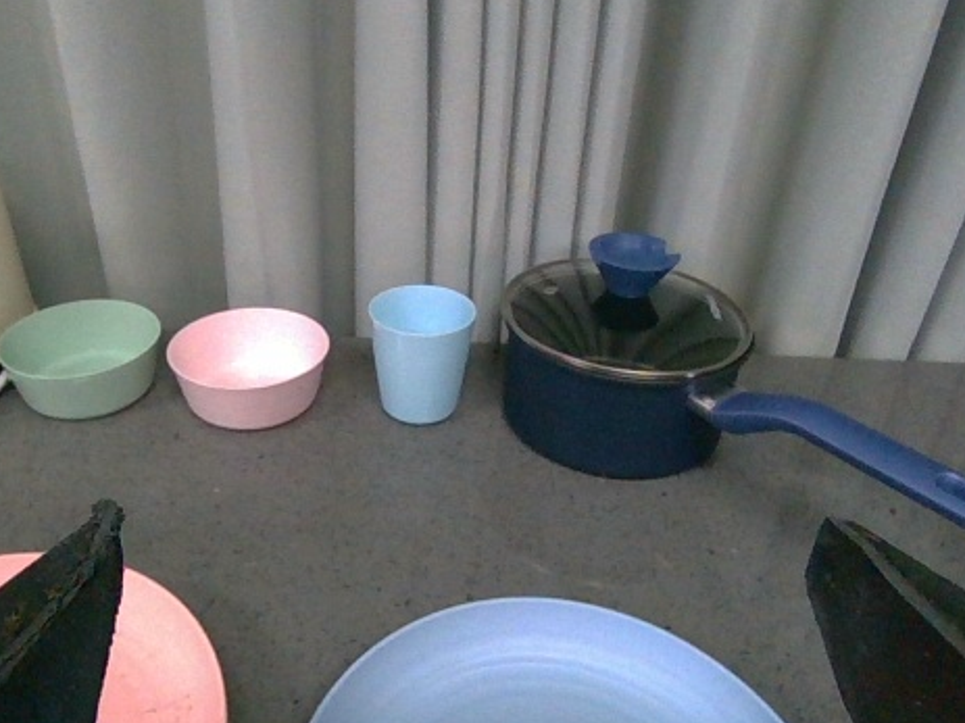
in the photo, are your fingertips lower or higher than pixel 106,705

higher

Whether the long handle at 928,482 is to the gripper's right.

yes

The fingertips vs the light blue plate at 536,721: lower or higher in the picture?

higher

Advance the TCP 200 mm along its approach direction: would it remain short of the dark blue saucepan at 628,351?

yes

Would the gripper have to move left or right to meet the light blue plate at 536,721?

right

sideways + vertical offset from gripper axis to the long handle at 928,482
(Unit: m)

right: 0.256 m and down: 0.187 m

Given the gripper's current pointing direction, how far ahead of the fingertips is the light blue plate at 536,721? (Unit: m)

approx. 0.172 m

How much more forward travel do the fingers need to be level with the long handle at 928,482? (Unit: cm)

approx. 24.5 cm

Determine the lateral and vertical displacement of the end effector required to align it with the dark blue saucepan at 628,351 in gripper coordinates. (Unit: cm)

right: 14.1 cm and down: 19.0 cm

